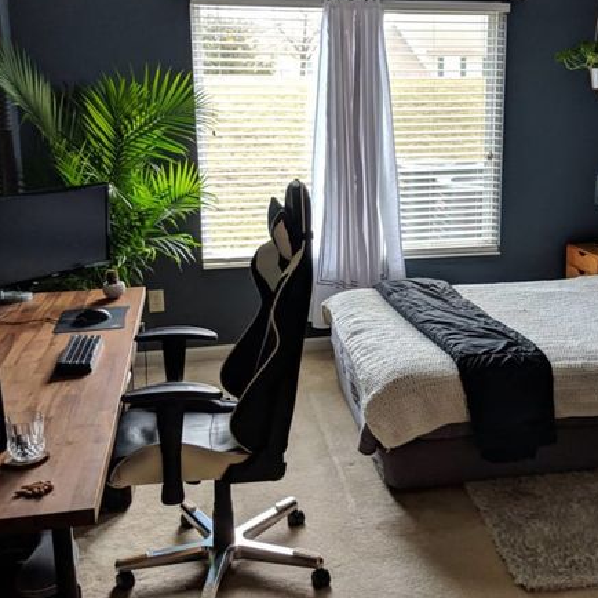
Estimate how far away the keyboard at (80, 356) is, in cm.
272.1
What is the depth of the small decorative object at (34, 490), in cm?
187.8
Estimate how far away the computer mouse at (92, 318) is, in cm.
319.1
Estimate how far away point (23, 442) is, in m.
2.061
